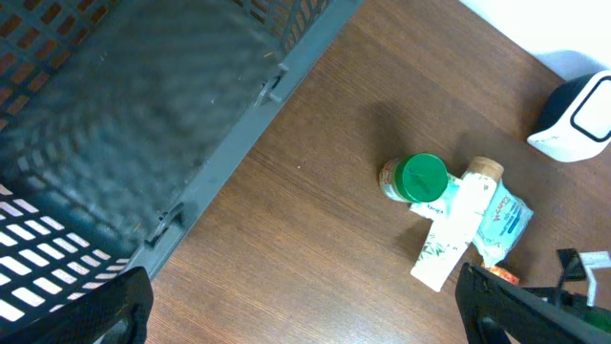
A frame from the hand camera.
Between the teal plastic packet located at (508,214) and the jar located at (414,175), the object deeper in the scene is the teal plastic packet.
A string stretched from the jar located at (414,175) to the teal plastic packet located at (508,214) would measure 0.195 meters.
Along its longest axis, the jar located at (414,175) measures 0.096 meters.
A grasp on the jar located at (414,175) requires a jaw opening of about 0.059 meters.
